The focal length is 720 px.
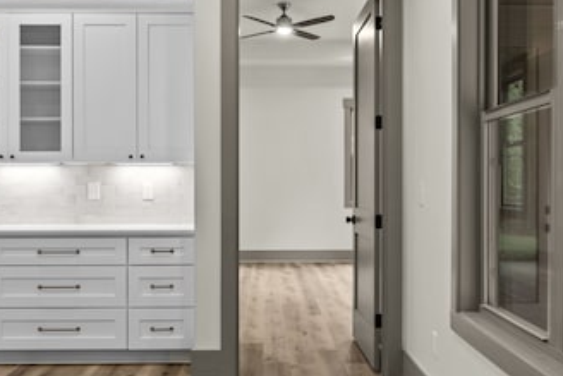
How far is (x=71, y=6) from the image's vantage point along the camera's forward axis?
4722 millimetres

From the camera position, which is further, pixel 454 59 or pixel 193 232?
pixel 193 232

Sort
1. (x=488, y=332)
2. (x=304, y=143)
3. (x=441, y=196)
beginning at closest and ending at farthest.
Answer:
1. (x=488, y=332)
2. (x=441, y=196)
3. (x=304, y=143)

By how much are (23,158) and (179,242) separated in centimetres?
122

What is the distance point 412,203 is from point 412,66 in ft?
2.41

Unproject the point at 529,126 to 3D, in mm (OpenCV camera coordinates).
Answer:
(883, -218, 2594)

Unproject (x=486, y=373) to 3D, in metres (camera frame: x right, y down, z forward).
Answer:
(0.74, 0.67, 2.57)

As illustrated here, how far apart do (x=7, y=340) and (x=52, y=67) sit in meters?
1.77

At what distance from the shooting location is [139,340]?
176 inches

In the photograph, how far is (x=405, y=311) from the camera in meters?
4.07

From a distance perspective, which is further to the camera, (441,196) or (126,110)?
(126,110)

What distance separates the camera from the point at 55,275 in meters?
4.48

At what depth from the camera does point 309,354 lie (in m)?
4.79

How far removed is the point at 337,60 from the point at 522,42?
759 centimetres

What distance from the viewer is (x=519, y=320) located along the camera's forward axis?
8.41 ft

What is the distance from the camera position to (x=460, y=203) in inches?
113

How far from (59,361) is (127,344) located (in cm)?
46

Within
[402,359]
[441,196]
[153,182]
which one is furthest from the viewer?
[153,182]

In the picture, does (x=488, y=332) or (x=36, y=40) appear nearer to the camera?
(x=488, y=332)

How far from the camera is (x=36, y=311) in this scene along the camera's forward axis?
4465 millimetres

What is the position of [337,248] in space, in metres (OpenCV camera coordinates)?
(0.81, 0.88, 10.49)

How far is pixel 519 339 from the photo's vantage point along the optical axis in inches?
94.6

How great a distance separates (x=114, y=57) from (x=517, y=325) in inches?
126
